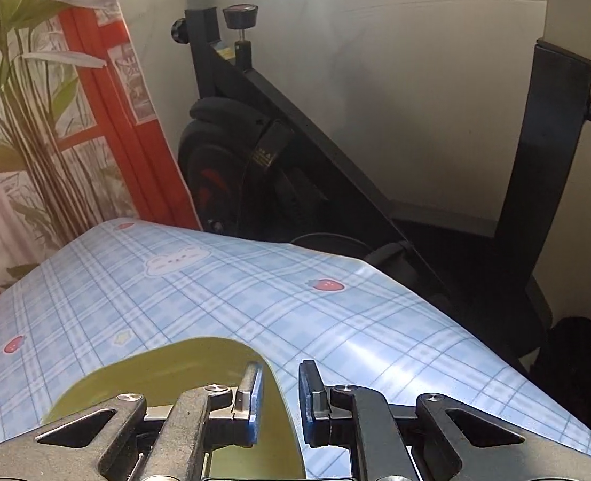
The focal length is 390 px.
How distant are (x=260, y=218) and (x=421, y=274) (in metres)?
0.375

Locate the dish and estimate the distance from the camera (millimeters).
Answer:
(170,367), 190 millimeters

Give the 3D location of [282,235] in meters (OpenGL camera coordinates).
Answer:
(-0.023, 0.008, -0.727)

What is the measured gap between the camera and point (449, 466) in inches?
2.45

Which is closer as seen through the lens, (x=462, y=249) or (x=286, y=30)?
(x=462, y=249)

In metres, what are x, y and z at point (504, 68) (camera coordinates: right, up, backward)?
(0.357, 0.301, -0.571)

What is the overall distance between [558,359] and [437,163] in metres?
0.448

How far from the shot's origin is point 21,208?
53.0 centimetres

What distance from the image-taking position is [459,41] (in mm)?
603

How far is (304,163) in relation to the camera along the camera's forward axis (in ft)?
2.032

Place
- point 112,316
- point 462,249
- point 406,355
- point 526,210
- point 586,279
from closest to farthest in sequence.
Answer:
point 406,355, point 112,316, point 526,210, point 462,249, point 586,279

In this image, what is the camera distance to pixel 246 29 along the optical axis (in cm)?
57.7

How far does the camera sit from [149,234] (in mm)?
449

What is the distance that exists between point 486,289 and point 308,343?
0.332 m

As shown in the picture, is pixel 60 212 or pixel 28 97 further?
pixel 60 212

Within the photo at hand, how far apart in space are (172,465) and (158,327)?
24.0 cm

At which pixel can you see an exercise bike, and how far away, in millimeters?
[298,154], 619 millimeters

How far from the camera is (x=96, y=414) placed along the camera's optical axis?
75 mm

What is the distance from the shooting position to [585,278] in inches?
23.73
